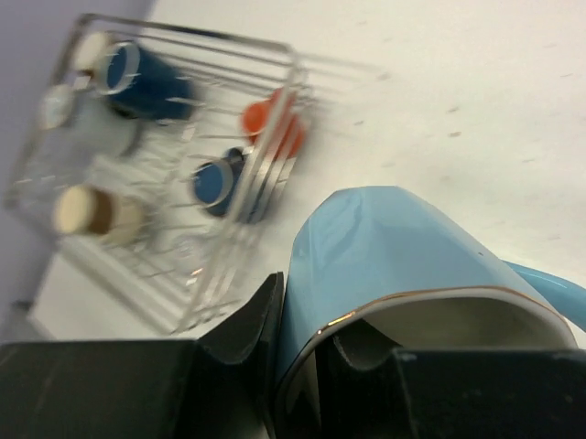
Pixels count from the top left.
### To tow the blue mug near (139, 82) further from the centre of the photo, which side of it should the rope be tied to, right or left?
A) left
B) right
A

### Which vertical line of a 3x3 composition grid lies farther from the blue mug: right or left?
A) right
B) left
A

